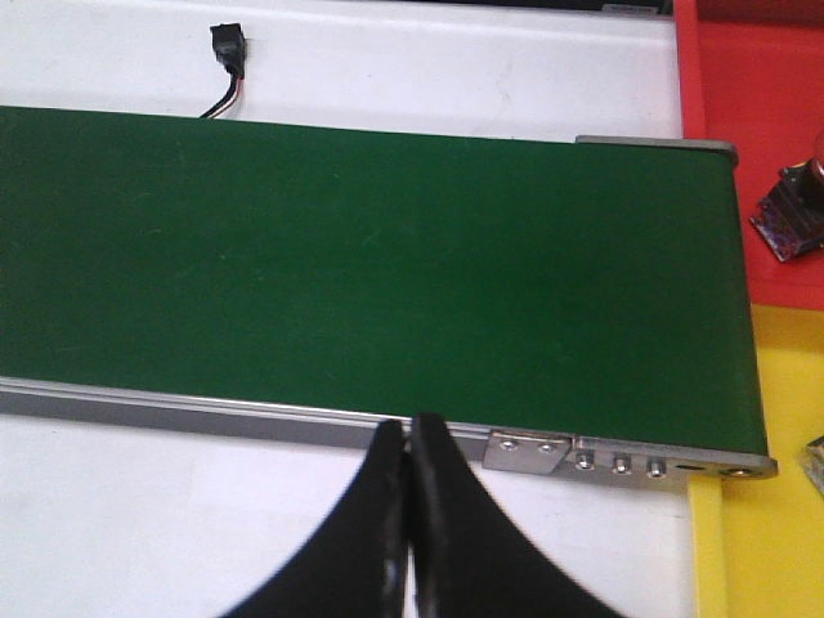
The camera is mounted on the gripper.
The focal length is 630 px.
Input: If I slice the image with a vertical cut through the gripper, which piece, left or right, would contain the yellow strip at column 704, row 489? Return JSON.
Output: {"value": "right"}
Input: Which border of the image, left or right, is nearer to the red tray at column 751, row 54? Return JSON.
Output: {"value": "right"}
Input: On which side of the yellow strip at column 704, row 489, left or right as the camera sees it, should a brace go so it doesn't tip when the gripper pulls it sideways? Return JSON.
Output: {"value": "left"}
